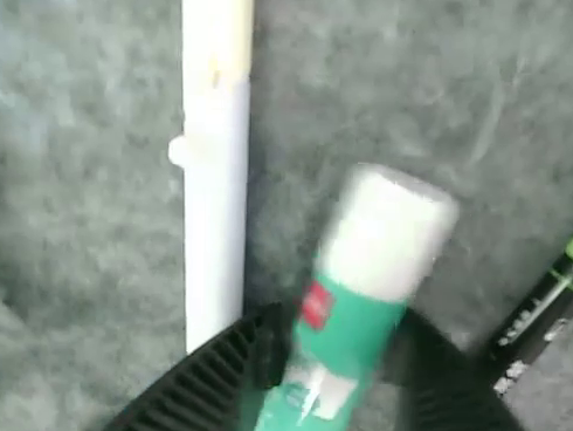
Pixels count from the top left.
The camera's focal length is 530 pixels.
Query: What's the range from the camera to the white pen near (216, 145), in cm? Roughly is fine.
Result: 11 centimeters.
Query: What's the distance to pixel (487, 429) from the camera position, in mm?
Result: 86 millimeters.
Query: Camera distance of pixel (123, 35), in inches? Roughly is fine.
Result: 4 inches.
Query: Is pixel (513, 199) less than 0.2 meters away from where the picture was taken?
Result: Yep.
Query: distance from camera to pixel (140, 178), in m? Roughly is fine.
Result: 0.12 meters.
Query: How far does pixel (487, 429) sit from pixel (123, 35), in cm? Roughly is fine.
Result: 10 centimeters.
